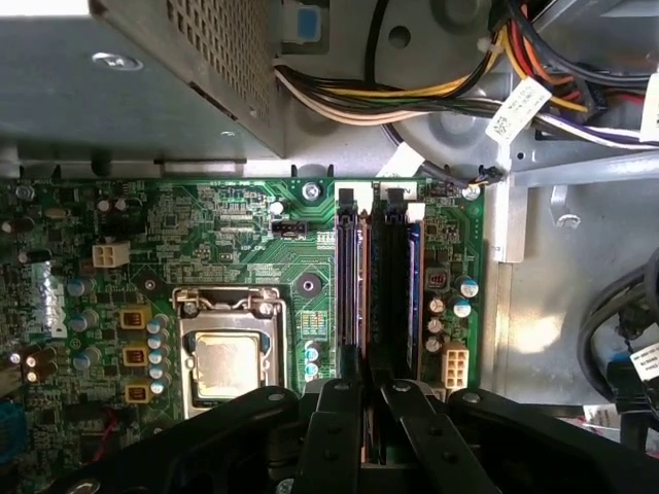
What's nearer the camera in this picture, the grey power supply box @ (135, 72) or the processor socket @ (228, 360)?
It's the grey power supply box.
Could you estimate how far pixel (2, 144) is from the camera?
Around 0.144 m.
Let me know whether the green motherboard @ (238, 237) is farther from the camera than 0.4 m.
No
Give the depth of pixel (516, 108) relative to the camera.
Roughly 0.154 m from the viewpoint.
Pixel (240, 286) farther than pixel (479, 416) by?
Pixel (240, 286) sits 0.088 m further back.
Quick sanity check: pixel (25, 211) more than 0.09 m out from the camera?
Yes
